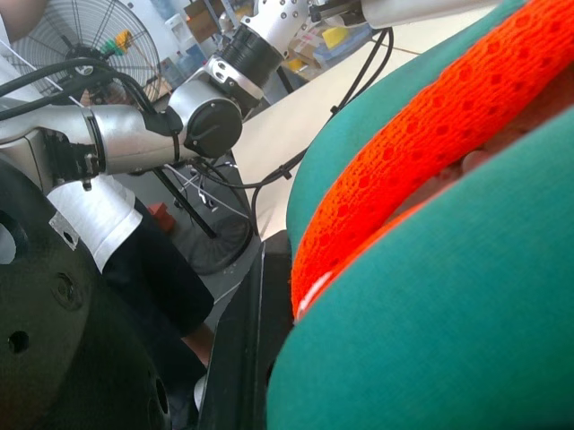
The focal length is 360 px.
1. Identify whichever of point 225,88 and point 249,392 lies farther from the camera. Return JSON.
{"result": "point 225,88"}
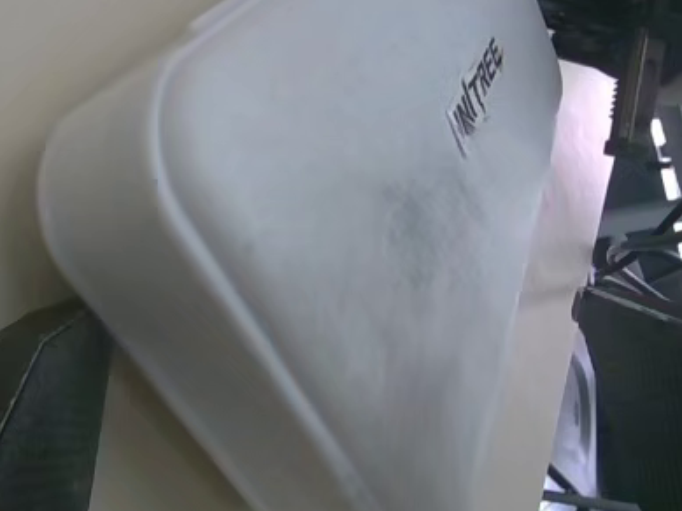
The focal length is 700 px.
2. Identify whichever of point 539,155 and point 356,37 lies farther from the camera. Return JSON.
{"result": "point 539,155"}
